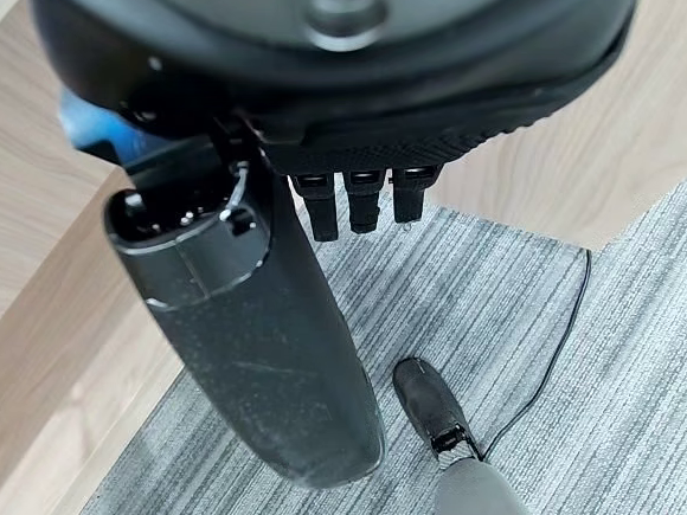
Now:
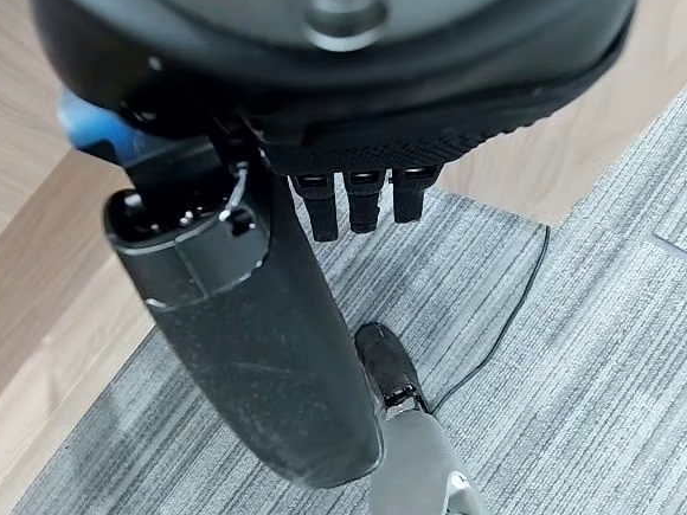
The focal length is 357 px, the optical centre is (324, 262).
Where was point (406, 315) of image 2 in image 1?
[446, 348]
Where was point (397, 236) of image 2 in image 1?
[429, 265]
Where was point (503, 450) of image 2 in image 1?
[563, 493]
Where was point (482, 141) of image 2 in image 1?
on the gripper
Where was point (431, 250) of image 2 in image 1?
[467, 279]
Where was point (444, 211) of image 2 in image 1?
[478, 238]
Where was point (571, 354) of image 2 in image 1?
[627, 385]
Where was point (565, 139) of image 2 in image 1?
[622, 167]
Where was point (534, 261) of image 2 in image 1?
[578, 286]
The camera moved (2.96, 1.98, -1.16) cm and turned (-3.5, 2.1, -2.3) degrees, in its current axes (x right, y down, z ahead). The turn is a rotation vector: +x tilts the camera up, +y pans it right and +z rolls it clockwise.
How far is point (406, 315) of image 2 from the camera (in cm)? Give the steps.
Match in image 1: (446, 348)
Lens distortion: small
With the camera's turn undone = (446, 348) rotated by (3.5, -2.1, 2.3) degrees = (427, 329)
Shift in x = 427 - 406 = 21 px
Pixels from centre = 427 - 324 = 103 px
Depth = (focal length · move right - pixels from centre · move ahead) / shift = (357 · 2.96 - 103 · (-1.16)) / 21 = (1056.72 - (-119.48)) / 21 = 1176.2 / 21 = 56.0 cm
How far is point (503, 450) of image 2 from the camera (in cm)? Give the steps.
Match in image 1: (563, 493)
Lens distortion: small
With the camera's turn undone = (563, 493) rotated by (3.5, -2.1, 2.3) degrees = (528, 467)
Shift in x = 528 - 503 = 25 px
Pixels from centre = 528 - 324 = 204 px
Depth = (focal length · move right - pixels from centre · move ahead) / shift = (357 · 2.96 - 204 · (-1.16)) / 25 = (1056.72 - (-236.64)) / 25 = 1293.36 / 25 = 51.7 cm
